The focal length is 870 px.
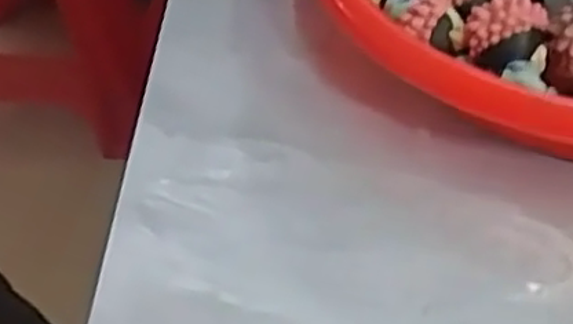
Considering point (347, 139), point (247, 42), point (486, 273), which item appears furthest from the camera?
point (247, 42)

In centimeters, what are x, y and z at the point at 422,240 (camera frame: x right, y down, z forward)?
(3.1, 1.8, 19.6)

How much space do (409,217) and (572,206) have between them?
0.038 m

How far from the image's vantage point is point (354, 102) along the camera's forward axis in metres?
0.231

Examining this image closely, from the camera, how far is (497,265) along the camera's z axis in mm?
189

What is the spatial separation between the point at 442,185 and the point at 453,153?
0.010 meters

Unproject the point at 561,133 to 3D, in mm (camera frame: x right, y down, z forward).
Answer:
(57, -6, 177)

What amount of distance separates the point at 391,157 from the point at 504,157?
0.091 ft

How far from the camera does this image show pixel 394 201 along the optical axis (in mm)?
206

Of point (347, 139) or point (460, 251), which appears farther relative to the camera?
point (347, 139)

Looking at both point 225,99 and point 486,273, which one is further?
point 225,99

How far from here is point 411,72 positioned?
0.651ft

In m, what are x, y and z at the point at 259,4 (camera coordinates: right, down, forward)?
(-0.008, -0.047, 0.264)

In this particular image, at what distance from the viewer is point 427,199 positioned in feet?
0.671

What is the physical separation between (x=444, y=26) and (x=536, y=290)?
73 mm

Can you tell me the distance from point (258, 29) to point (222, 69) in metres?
0.020

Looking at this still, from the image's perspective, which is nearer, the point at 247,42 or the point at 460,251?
the point at 460,251

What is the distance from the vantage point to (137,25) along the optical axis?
4.256 feet

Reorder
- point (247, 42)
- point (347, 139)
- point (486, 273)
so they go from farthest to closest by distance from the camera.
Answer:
point (247, 42) → point (347, 139) → point (486, 273)

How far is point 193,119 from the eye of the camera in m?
0.230

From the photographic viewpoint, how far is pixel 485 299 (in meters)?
0.183

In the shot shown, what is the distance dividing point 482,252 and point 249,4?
0.114m

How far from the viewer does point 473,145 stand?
0.213 meters
